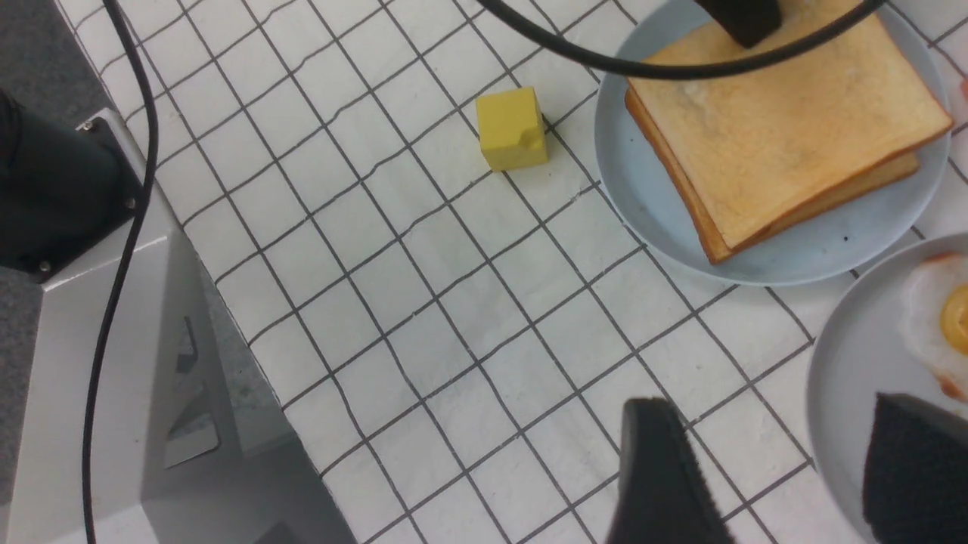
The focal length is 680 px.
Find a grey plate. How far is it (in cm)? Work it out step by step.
Position in the image: (862, 365)
Opposite edges: (807, 388), (938, 388)
Apparent size = 938 - 807 = 131 px
Real size ≈ 6.6 cm
Depth = focal length * real size / apparent size = 680 * 6.6 / 131 = 34.3 cm
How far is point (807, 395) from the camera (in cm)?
35.2
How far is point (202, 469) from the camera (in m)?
0.598
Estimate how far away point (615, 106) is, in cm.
41.9
